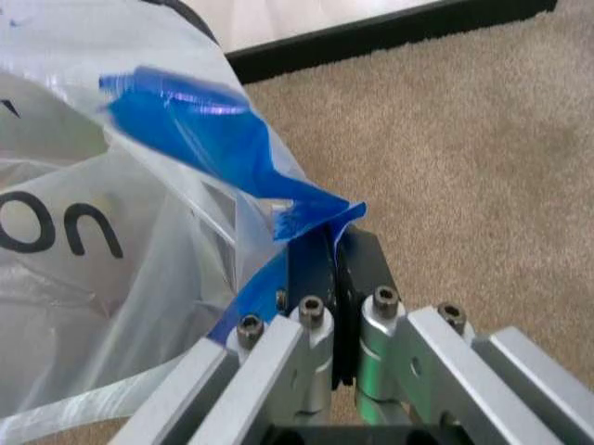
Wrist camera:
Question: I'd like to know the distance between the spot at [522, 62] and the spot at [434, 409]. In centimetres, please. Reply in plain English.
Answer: My estimate is 56.7 centimetres.

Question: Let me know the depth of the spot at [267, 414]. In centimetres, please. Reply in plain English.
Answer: Roughly 6.3 centimetres.

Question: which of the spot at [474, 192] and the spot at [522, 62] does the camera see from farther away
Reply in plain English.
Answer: I'd go with the spot at [522, 62].

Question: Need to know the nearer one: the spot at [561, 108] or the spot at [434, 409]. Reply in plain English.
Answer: Closer: the spot at [434, 409]

